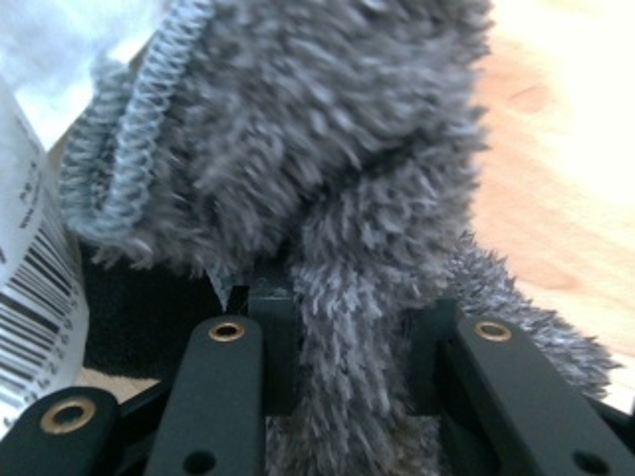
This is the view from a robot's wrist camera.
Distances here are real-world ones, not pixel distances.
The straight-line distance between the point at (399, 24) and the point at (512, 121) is 109 millimetres.
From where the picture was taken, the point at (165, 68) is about 79 millimetres away.
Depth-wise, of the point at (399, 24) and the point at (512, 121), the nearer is the point at (399, 24).
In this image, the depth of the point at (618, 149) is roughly 154 millimetres.
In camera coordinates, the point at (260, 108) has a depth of 76 millimetres.
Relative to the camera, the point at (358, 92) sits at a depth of 71 millimetres.
